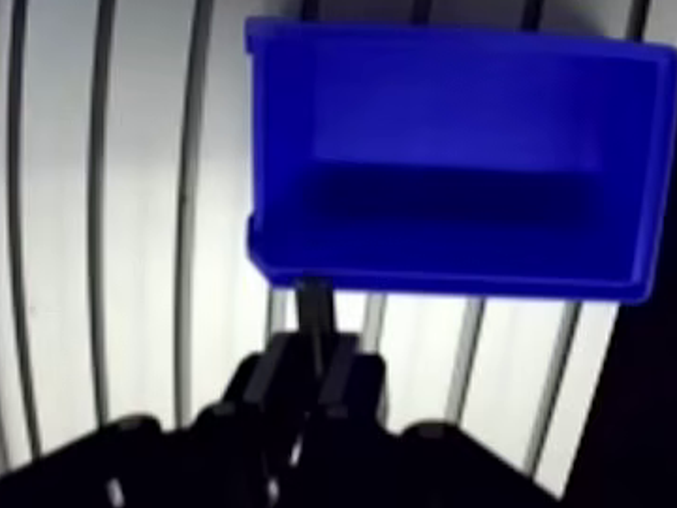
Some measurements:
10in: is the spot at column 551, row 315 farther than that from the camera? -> Yes
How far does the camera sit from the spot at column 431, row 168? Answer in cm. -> 33.3cm
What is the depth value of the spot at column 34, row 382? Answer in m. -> 0.395m
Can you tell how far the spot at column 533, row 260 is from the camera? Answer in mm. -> 293mm
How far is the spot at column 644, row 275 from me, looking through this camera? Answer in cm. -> 27.0cm
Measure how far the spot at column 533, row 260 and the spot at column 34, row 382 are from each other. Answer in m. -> 0.290m
